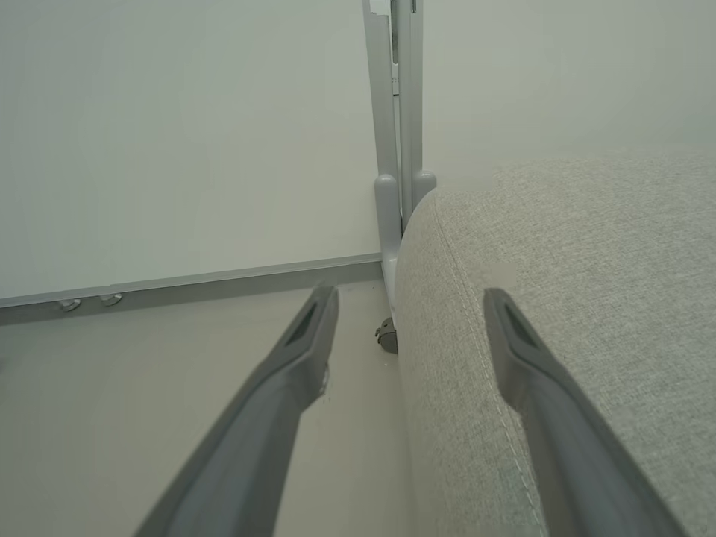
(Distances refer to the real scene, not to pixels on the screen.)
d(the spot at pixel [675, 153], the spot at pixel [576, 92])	32.7 cm
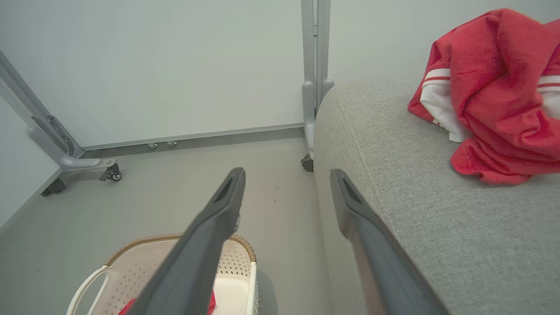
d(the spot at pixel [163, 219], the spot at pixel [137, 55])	51.9 cm
